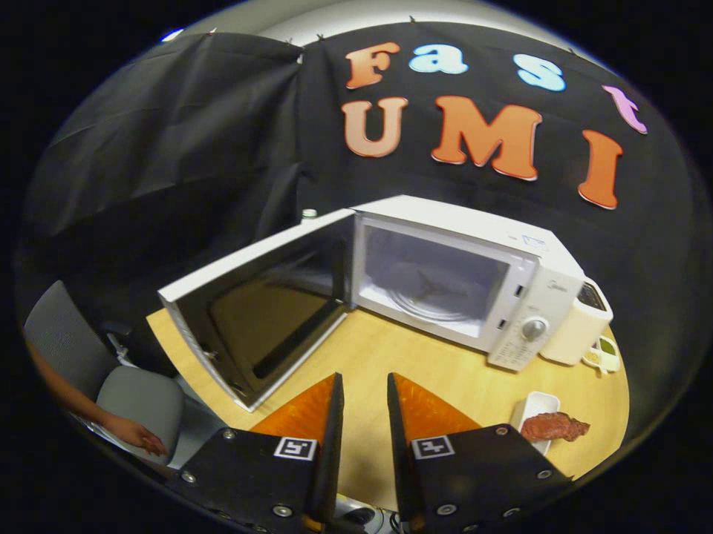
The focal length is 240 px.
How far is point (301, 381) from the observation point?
358mm

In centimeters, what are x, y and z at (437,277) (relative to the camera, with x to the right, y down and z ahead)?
(20.2, 2.8, 58.7)

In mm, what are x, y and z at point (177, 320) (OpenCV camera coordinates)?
(-173, 57, 182)

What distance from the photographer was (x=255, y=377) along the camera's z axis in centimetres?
28.0

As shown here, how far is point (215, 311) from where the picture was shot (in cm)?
21.0

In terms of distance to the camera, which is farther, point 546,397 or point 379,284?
point 379,284

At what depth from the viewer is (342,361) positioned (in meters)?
0.402

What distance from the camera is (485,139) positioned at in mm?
590

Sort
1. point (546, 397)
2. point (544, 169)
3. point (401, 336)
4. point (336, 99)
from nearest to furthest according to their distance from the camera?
1. point (546, 397)
2. point (401, 336)
3. point (544, 169)
4. point (336, 99)

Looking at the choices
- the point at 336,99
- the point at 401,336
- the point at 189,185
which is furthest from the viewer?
the point at 336,99

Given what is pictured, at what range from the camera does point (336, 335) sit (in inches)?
18.37

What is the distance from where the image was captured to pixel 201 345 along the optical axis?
197 millimetres

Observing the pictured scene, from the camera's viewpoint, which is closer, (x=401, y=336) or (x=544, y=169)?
(x=401, y=336)

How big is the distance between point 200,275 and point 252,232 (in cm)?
91.3

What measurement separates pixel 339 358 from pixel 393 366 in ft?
0.324

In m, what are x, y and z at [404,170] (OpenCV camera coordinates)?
(0.174, -0.410, 0.825)

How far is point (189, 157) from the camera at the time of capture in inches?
25.03

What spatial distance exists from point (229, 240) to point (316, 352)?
77.7cm

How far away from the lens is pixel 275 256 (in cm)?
27.8

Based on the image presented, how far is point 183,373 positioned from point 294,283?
0.327 meters

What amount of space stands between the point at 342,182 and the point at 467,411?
102.6 cm

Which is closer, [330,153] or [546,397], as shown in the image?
[546,397]

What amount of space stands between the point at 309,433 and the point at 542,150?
0.870 m
